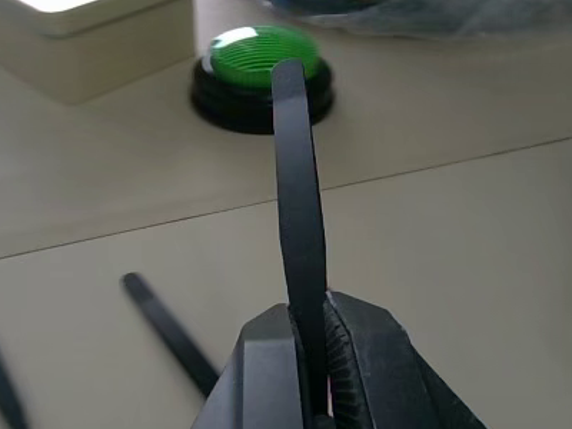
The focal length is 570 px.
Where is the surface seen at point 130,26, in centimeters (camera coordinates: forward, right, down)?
(33.1, -9.0, -10.9)

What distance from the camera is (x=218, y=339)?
0.213 meters

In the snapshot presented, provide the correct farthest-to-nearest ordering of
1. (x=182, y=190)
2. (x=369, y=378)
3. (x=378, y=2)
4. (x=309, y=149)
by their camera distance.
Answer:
(x=378, y=2) > (x=182, y=190) > (x=309, y=149) > (x=369, y=378)

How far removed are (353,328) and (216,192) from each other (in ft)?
0.697

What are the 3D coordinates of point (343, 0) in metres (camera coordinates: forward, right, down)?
(0.404, 0.039, -0.147)

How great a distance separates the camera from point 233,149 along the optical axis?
0.317 m

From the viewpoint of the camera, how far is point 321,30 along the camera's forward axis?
0.454 metres

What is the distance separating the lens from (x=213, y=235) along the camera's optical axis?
0.259 m

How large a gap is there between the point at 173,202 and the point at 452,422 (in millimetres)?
225

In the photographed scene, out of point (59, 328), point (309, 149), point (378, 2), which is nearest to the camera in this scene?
point (309, 149)

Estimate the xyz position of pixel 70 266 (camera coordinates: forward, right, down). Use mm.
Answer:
(237, -93, 22)

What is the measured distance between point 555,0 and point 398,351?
42.1cm

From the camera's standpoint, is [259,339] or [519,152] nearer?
[259,339]

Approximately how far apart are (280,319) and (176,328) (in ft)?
0.443

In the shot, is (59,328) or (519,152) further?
(519,152)

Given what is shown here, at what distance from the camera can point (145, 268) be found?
0.239 metres

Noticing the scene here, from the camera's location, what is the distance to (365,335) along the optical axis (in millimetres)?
77

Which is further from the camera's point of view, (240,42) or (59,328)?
(240,42)

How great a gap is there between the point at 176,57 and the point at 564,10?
277 mm

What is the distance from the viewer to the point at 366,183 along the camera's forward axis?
297mm

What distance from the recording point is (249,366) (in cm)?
7.2

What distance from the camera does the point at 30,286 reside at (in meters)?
0.226
